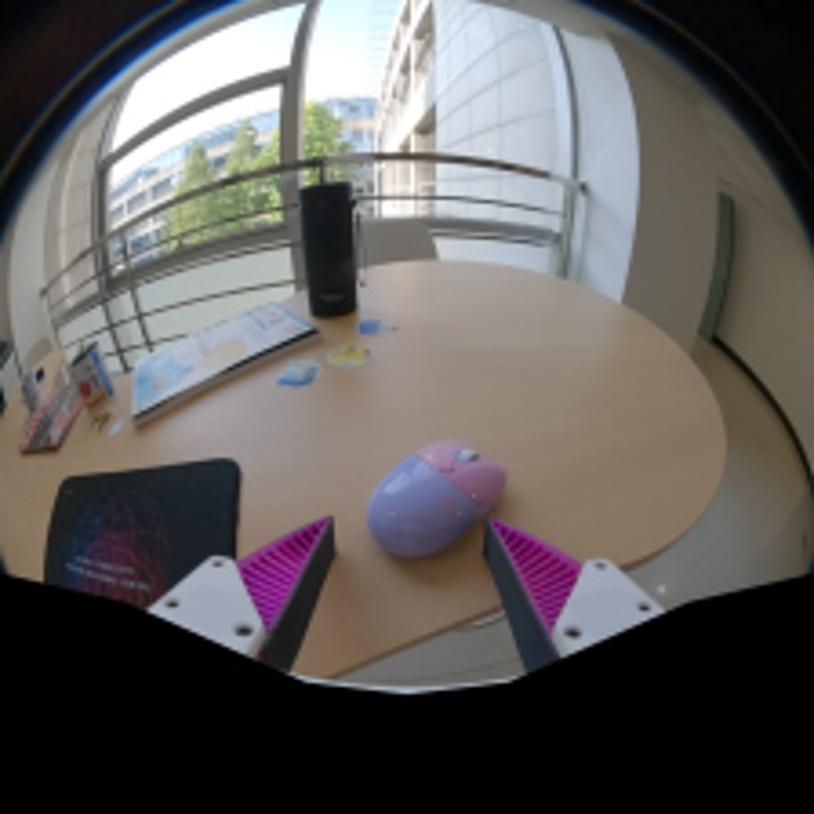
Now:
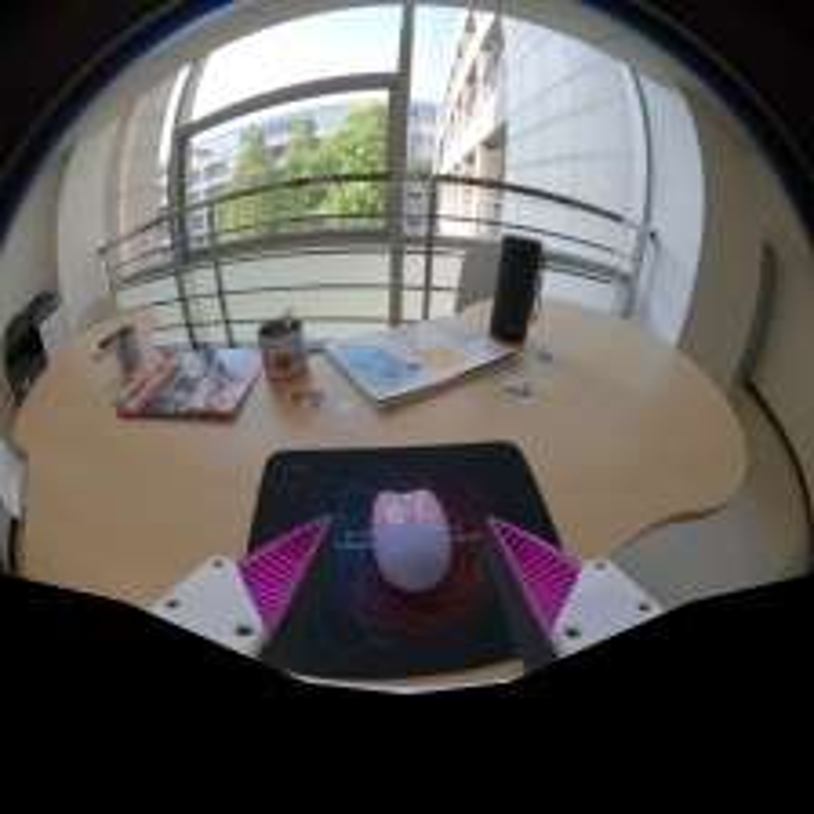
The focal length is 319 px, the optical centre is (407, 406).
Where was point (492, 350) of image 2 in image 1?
[289, 332]
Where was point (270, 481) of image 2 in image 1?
[59, 505]
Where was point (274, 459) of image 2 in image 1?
[64, 485]
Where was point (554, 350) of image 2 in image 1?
[388, 317]
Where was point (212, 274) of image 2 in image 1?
[129, 297]
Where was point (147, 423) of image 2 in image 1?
[28, 457]
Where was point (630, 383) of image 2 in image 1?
[508, 343]
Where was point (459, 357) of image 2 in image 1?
[241, 349]
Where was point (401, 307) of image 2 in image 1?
hidden
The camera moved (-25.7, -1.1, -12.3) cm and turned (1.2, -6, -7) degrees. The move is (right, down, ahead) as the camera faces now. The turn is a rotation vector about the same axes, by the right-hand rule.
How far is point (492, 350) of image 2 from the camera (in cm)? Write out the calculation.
Same point in image 1: (289, 332)
Lens distortion: too large to triangulate
Estimated depth: about 55.3 cm
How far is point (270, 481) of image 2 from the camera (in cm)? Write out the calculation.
Same point in image 1: (59, 505)
Lens distortion: too large to triangulate
Estimated depth: about 31.6 cm
